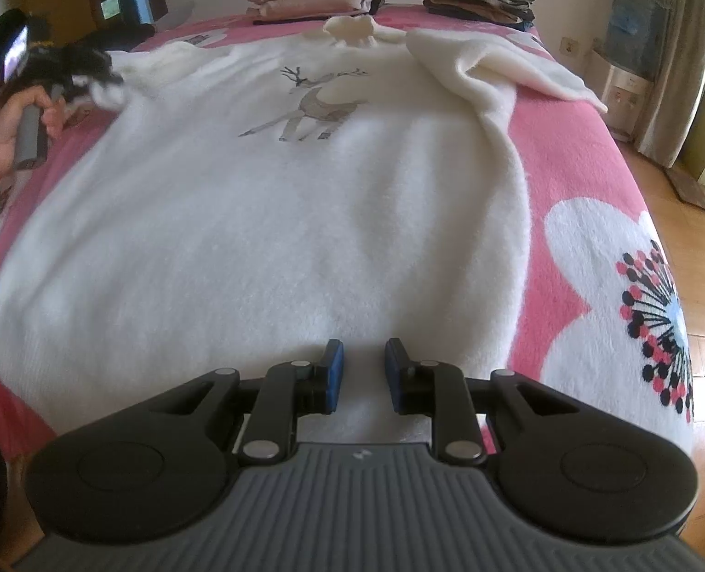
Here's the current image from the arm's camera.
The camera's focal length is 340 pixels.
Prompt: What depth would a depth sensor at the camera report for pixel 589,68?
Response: roughly 1.090m

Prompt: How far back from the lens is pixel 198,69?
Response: roughly 0.388m

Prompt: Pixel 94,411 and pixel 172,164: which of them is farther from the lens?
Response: pixel 172,164

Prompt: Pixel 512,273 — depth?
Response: roughly 0.164m

